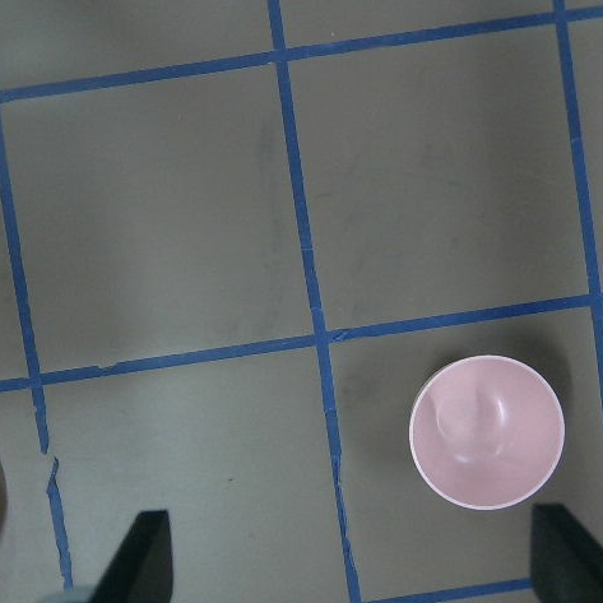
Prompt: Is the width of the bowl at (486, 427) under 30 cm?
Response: yes

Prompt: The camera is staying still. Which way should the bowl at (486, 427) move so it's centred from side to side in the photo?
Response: left

